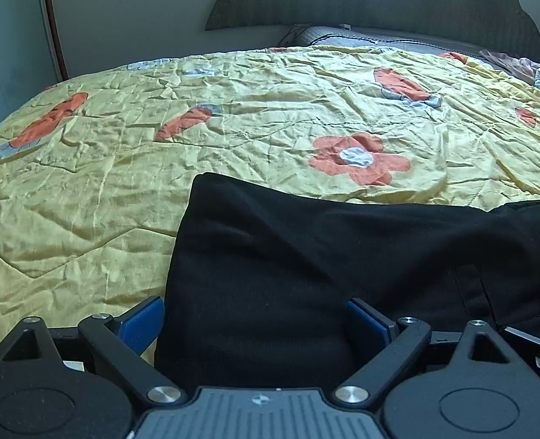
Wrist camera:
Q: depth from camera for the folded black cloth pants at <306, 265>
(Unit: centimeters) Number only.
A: 17.2
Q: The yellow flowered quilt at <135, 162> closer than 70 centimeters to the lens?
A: yes
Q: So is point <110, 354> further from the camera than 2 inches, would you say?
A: yes
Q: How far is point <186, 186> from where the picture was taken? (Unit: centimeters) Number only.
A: 26.9
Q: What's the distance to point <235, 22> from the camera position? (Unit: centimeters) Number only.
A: 131.8
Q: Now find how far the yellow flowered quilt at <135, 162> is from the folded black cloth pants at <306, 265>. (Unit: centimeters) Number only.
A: 22.2
